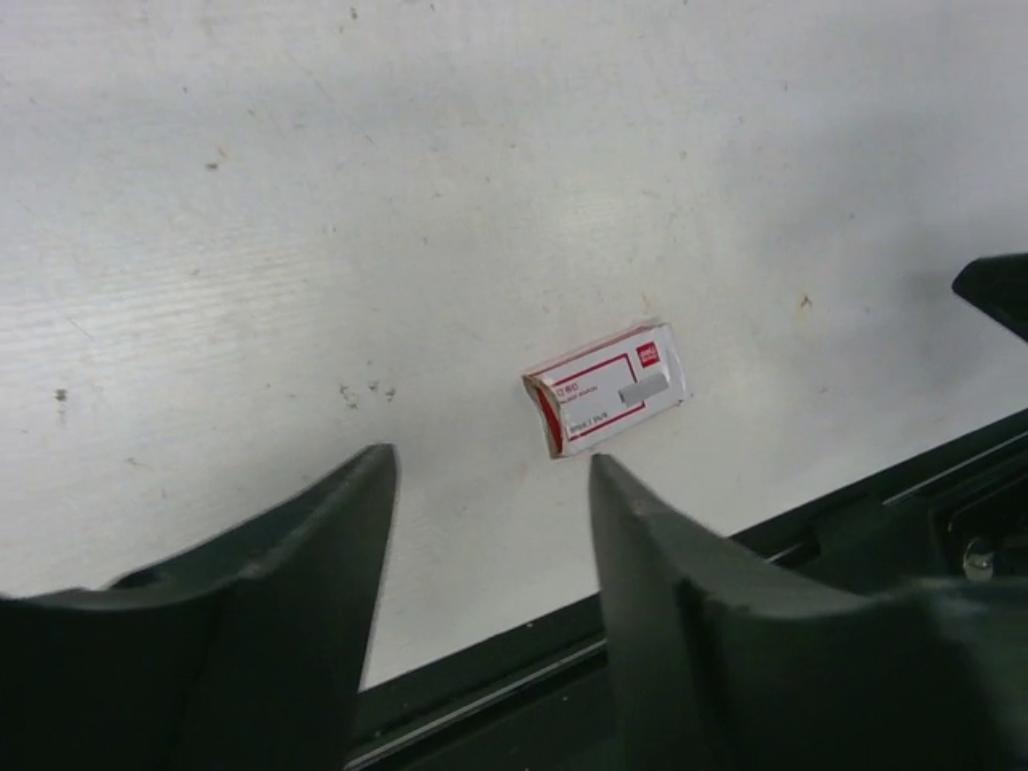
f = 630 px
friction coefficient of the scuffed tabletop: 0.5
Would the box at (607,387) go between two walls 90 mm apart? Answer in JSON. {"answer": true}
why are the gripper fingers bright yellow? They aren't yellow, the gripper fingers are black.
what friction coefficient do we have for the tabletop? 0.5
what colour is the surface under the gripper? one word White
what length is the box at (607,387)
(Unit: mm) Answer in JSON. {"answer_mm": 70}
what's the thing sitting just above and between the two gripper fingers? a small red and white box
